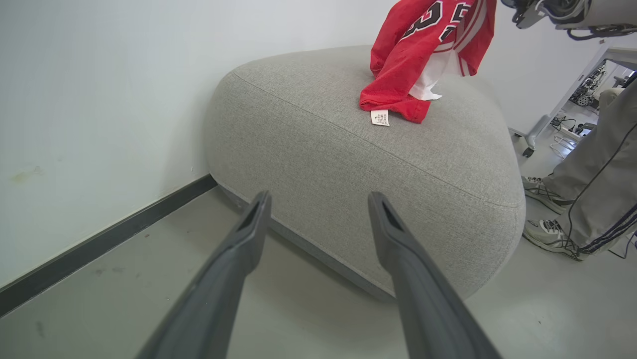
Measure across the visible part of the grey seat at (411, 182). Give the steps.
Real span ≈ 51.8 cm
Edge pixels: (205, 125), (524, 214)
Apparent span = √((524 - 205)² + (214 - 125)²) = 331 px
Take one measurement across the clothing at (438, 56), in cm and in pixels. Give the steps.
Real span ≈ 16.3 cm
Edge pixels: (375, 41), (477, 66)
Apparent span = √((477 - 375)² + (66 - 41)²) = 105 px
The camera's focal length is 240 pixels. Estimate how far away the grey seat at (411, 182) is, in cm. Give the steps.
Distance = focal length × real span / apparent span = 240 × 51.8 / 331 = 37.6 cm
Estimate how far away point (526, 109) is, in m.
1.388
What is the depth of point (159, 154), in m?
0.434
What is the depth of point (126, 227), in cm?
43.8
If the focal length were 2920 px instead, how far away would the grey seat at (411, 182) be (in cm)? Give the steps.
Distance = focal length × real span / apparent span = 2920 × 51.8 / 331 = 457.0 cm
